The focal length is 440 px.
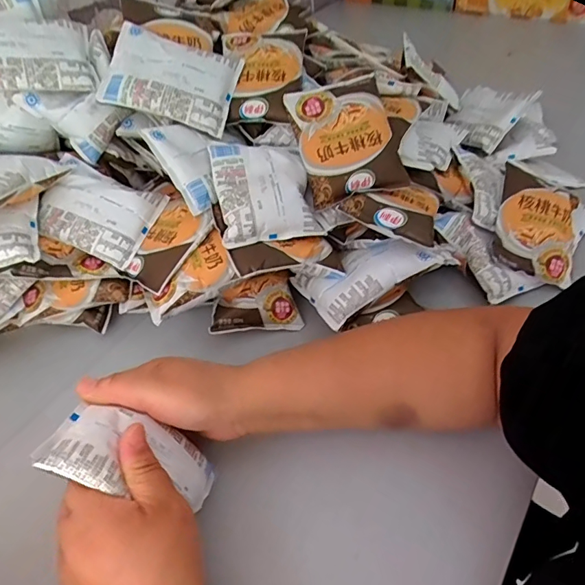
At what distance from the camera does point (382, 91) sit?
0.508 m

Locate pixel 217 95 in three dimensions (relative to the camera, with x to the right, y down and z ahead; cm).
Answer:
(-7.8, -20.5, 46.3)

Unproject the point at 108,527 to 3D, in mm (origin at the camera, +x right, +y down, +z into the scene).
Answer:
(-105, 135, 255)

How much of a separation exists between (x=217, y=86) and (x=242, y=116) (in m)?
0.038

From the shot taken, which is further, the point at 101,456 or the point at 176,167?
the point at 176,167

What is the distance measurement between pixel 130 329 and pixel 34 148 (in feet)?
0.756

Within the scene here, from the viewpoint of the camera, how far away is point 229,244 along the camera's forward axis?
407mm

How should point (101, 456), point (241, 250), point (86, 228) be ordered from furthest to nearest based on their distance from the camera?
point (86, 228)
point (241, 250)
point (101, 456)

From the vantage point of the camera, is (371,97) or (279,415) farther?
(371,97)

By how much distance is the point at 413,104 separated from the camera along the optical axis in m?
0.498

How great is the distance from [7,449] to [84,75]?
37.5 centimetres

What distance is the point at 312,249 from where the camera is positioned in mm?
425

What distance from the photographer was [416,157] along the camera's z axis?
48.9 cm

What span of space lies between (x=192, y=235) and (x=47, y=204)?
0.159 meters

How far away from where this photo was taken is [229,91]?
1.560ft

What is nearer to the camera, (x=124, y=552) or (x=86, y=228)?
(x=124, y=552)

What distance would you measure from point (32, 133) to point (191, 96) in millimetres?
181

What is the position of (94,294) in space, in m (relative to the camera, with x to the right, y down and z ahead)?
(-0.206, 0.002, 0.461)

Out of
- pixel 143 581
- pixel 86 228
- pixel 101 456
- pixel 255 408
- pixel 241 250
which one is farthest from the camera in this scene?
pixel 86 228

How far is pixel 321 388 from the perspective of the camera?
33.2 centimetres

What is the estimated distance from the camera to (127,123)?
482mm

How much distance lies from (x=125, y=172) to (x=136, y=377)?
0.301 m

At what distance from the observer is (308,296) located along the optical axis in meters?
0.461
